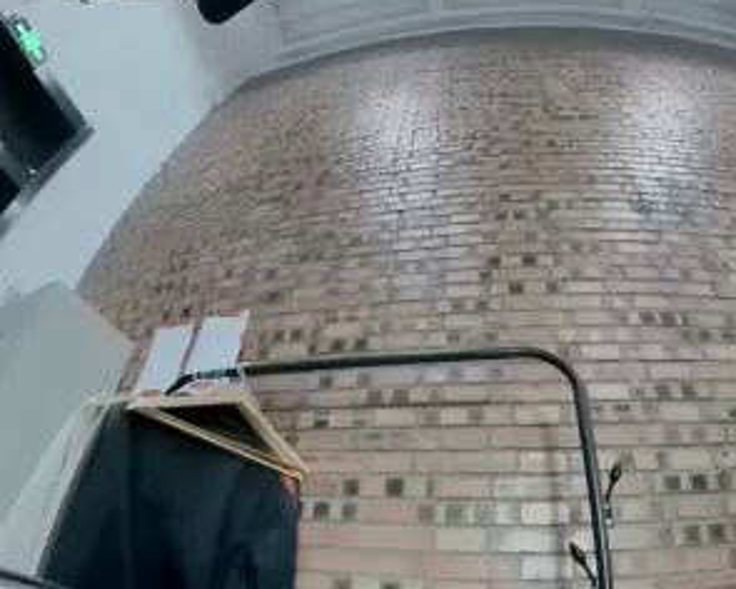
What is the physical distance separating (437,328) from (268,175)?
1450 millimetres

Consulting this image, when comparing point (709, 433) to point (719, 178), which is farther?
point (719, 178)

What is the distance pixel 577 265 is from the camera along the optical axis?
3.706 feet

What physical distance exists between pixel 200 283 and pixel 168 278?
0.819 ft

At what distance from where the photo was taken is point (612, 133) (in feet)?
5.51

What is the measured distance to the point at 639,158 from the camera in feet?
4.91

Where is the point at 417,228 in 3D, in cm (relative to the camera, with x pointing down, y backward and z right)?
(-24.7, -144.3, 17.8)

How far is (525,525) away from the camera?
0.66m

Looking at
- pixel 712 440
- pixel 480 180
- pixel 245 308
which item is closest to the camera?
pixel 712 440

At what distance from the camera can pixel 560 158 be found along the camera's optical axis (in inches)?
62.33

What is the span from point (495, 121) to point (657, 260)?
3.915ft

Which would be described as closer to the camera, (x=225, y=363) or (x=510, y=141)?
(x=225, y=363)

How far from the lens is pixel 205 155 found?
2698mm

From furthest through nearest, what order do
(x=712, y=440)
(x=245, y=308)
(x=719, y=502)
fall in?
1. (x=245, y=308)
2. (x=712, y=440)
3. (x=719, y=502)

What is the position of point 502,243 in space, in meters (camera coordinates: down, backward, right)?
(-0.189, -1.277, 0.447)

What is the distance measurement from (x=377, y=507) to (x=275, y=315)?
0.77m

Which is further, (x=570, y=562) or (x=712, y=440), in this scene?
(x=712, y=440)

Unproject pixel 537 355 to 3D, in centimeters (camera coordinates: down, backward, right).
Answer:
(11.0, -71.3, 34.1)

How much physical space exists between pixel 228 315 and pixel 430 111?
159.2cm

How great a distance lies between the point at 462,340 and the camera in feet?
3.42

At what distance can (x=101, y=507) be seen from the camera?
0.53 meters

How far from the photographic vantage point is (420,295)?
120.5cm

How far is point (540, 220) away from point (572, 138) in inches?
27.85
